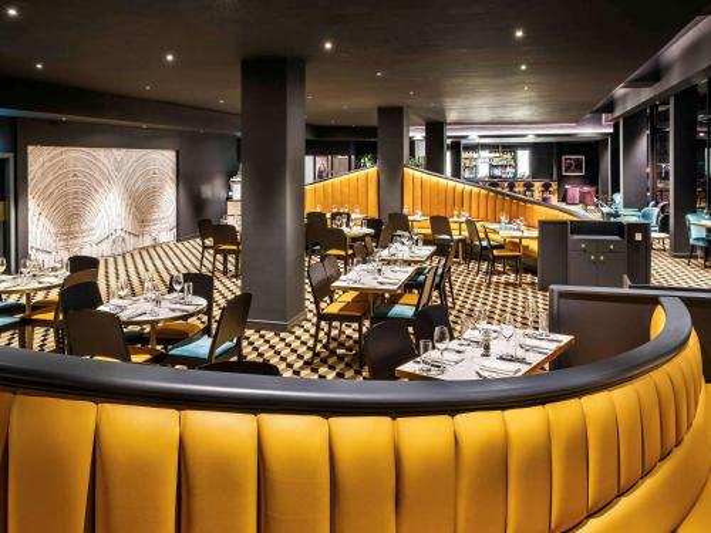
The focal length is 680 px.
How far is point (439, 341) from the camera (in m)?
3.779
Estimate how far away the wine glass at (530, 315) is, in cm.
441.0
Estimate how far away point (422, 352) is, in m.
3.684
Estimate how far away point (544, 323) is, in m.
4.332
